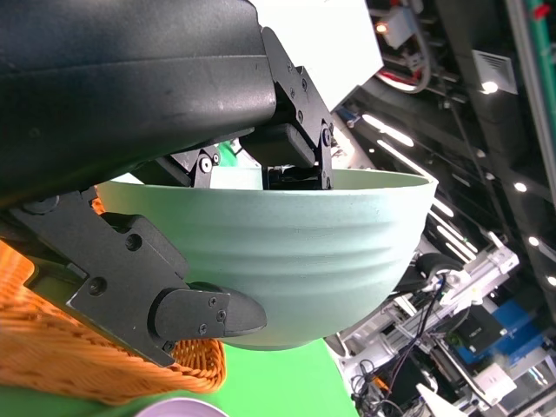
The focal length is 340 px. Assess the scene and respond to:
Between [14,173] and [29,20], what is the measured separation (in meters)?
0.030

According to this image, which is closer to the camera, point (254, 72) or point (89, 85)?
point (89, 85)

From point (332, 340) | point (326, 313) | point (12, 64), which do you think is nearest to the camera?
point (12, 64)

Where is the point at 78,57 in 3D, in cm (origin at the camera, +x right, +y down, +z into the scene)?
(-4.3, -3.1, 7.0)

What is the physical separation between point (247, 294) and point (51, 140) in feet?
0.329

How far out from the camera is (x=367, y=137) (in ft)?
21.117

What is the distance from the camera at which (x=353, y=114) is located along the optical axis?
646.3cm

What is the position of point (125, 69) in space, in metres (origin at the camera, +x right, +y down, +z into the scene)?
(-0.035, -0.031, 0.075)

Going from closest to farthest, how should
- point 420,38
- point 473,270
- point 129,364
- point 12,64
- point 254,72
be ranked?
point 12,64 < point 254,72 < point 129,364 < point 473,270 < point 420,38

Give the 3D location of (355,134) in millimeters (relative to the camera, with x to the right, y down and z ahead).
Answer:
(1361, -1429, 6463)

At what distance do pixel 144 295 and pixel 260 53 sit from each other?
0.087m

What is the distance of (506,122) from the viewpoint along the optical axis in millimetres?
4155

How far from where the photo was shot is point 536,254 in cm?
562.6

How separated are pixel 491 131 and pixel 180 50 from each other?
5.162m

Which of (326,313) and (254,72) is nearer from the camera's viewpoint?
(254,72)

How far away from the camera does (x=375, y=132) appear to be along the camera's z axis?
6.385 metres

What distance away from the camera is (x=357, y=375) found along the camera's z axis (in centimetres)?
249.5

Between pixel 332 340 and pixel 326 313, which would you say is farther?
pixel 332 340

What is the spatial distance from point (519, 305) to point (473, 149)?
294.8 centimetres

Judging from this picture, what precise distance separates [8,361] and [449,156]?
6510 mm

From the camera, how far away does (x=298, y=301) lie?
0.515 ft

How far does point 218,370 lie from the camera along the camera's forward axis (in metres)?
0.273

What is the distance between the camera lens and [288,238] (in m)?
0.141
